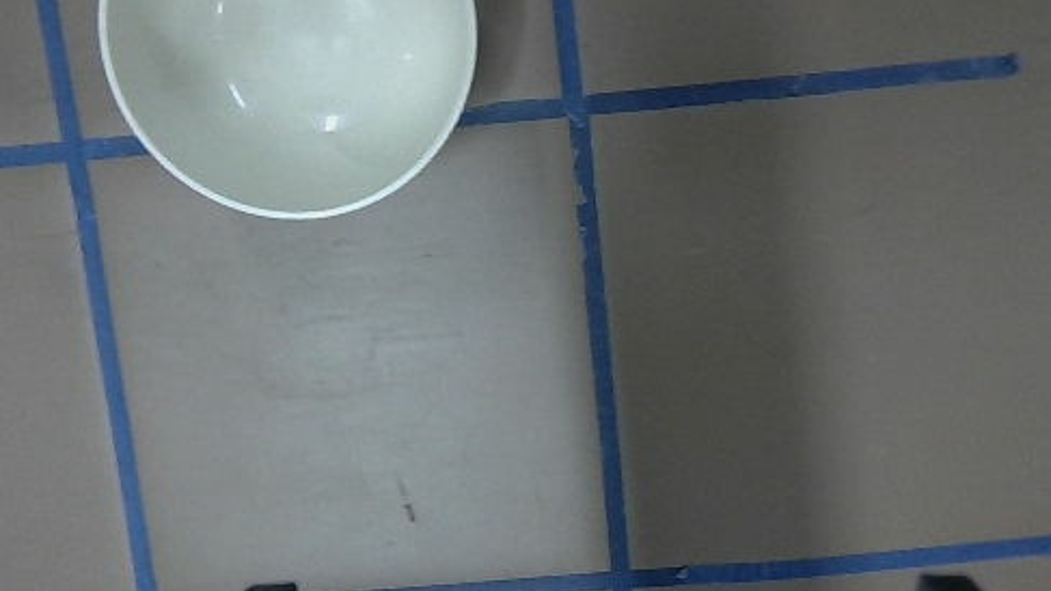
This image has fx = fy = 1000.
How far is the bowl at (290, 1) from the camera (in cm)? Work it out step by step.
Real span ≈ 14.7 cm
Opposite edges: (100, 26), (475, 26)
Span in the image = 475 - 100 = 375 px
Depth = focal length × real span / span in the image = 1000 × 14.7 / 375 = 39.2 cm
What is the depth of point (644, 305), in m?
0.456
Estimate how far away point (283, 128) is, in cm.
44.7
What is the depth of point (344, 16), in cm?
43.2
